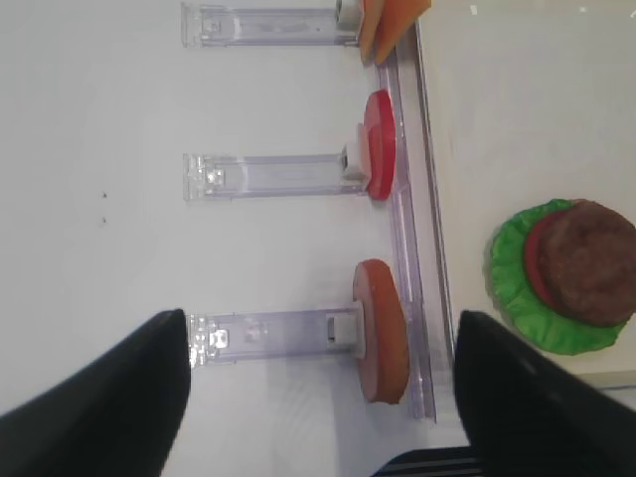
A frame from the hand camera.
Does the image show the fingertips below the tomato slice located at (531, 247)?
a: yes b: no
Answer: a
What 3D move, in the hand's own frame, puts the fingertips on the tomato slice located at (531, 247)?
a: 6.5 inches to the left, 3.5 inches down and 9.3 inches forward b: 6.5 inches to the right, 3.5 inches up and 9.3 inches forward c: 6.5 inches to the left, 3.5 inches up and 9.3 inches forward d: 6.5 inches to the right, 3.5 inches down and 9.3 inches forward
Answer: d
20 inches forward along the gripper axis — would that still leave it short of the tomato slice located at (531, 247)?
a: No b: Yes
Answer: a
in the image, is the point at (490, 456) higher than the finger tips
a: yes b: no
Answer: b
